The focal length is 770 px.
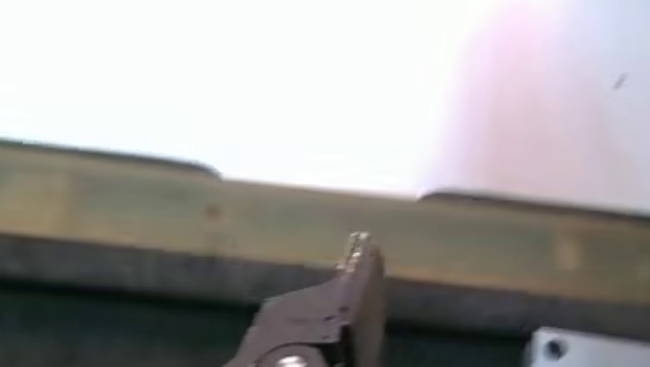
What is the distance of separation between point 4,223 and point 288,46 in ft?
0.641

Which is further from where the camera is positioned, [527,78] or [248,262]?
[527,78]

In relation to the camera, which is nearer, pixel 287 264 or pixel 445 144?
pixel 287 264

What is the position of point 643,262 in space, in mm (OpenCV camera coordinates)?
(139, 34, 316)

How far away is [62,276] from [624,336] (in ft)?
0.718

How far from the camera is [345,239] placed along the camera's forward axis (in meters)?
0.324

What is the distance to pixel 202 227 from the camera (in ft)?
1.079

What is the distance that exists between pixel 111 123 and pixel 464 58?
0.645 feet

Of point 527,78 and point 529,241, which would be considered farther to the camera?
point 527,78

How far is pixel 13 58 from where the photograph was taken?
459 millimetres

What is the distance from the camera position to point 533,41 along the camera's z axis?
46.5cm

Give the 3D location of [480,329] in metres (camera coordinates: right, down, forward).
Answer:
(0.061, 0.058, 0.295)

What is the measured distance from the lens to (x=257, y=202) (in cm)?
33.7

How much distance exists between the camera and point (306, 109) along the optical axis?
434mm

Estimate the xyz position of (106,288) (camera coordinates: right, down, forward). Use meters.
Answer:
(-0.081, 0.041, 0.312)

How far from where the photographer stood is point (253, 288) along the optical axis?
308mm

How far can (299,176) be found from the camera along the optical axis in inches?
15.77

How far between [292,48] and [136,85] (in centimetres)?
8.8

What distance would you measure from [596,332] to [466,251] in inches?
2.54

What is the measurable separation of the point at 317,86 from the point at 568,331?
21.6cm

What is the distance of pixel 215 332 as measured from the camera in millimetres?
303
